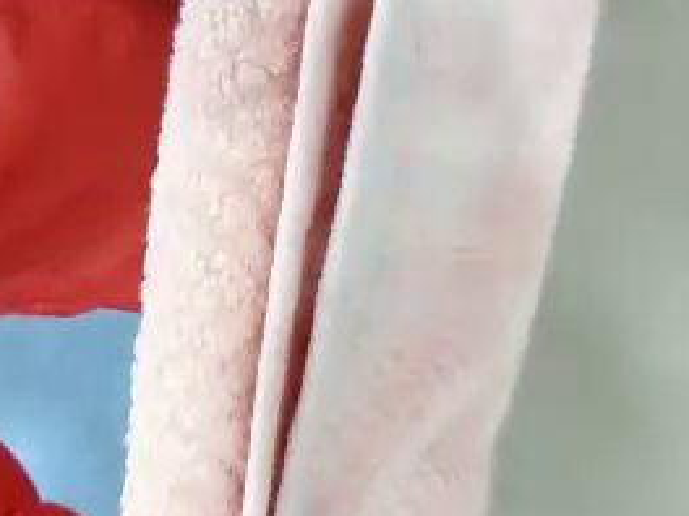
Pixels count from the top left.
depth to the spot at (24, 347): 207.0cm
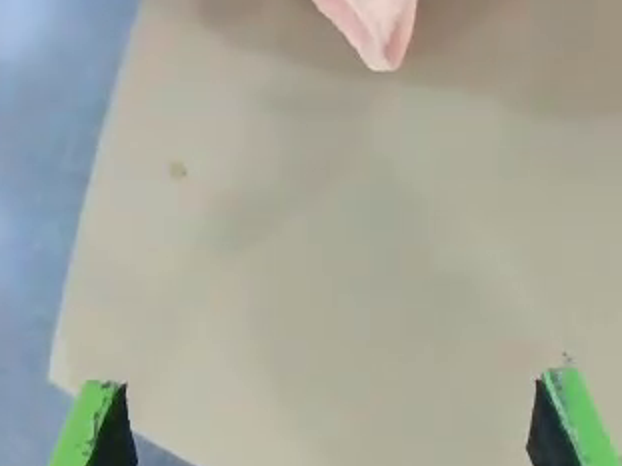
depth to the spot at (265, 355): 63.5cm
